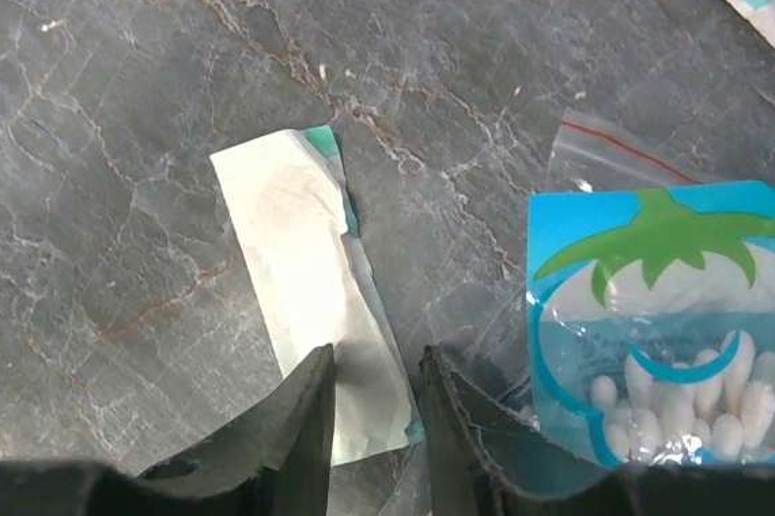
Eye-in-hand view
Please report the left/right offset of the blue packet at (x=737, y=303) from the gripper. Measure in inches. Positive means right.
2.9
